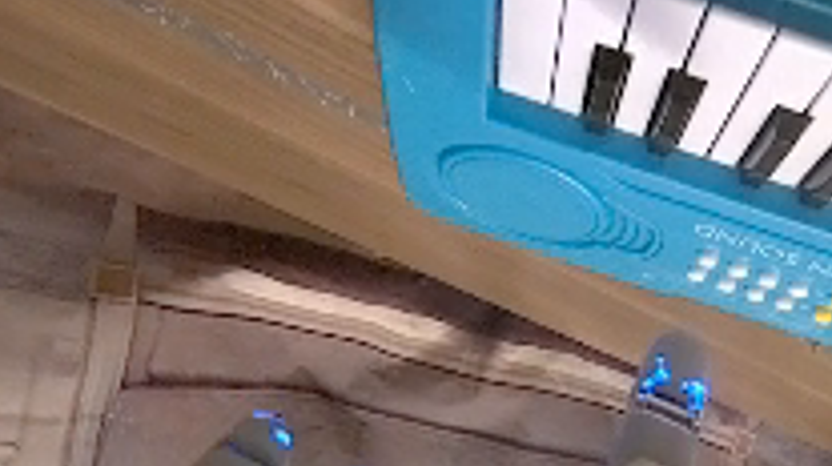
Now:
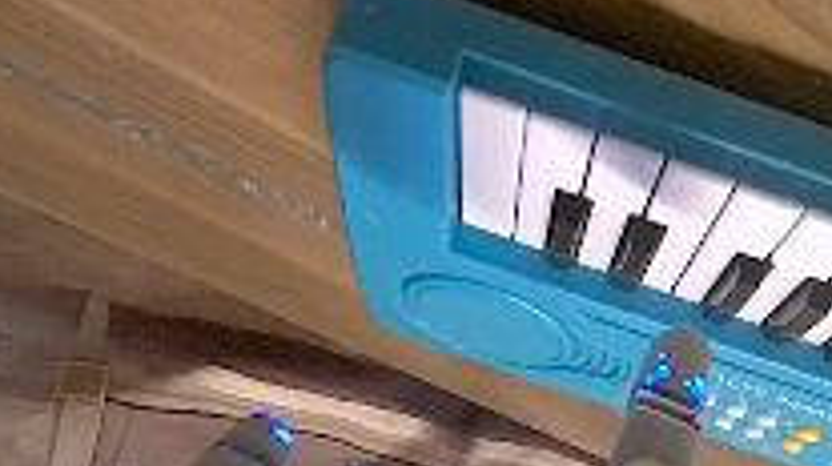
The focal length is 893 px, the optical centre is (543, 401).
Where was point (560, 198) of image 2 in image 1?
[600, 54]
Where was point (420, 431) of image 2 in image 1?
[443, 335]
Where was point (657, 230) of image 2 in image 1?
[696, 86]
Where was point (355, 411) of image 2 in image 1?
[381, 315]
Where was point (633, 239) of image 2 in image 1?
[671, 96]
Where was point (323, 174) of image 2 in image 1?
[352, 56]
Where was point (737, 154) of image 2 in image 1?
out of view
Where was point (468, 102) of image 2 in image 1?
out of view
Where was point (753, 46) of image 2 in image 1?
out of view
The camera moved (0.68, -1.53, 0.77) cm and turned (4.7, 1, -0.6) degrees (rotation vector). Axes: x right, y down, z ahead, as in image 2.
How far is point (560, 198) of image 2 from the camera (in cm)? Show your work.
Match in image 1: (600, 54)
Lens distortion: small, but non-square pixels can throw off triangulation
Estimated depth ~ 22.6 cm
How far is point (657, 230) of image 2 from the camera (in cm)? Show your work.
Match in image 1: (696, 86)
Lens distortion: small, but non-square pixels can throw off triangulation
Estimated depth ~ 22.7 cm
